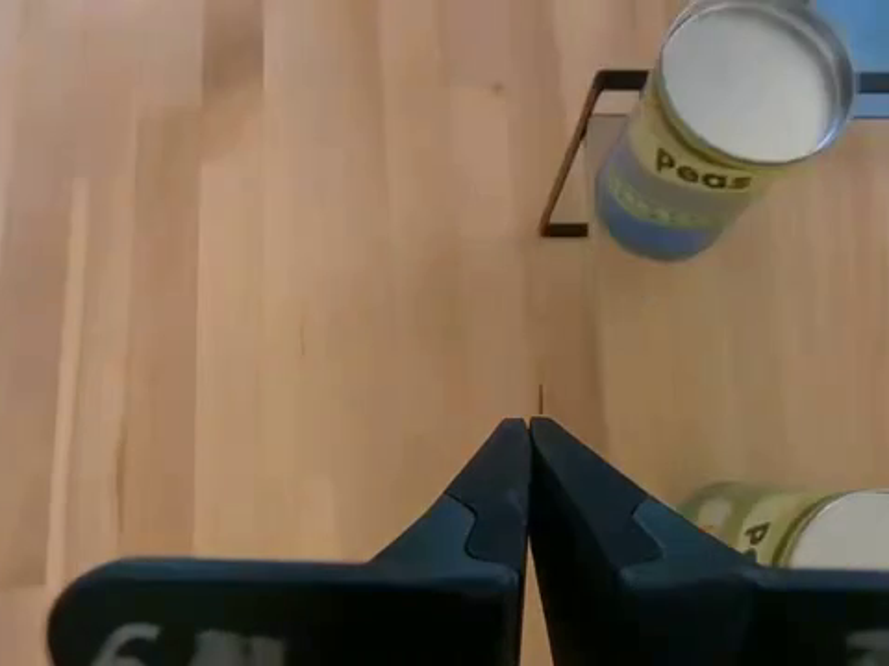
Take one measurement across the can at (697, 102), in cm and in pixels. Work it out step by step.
True span ≈ 5.9 cm
Opposite edges: (659, 56), (766, 184)
Apparent span = √((766 − 659)² + (184 − 56)²) = 167 px
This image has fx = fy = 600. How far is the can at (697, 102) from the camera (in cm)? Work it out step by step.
Depth = focal length × true span / apparent span = 600 × 5.9 / 167 = 21.2 cm
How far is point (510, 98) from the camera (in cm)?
47.5
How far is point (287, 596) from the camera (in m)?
0.035
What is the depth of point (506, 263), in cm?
44.4
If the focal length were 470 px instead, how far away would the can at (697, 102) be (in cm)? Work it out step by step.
Depth = focal length × true span / apparent span = 470 × 5.9 / 167 = 16.6 cm
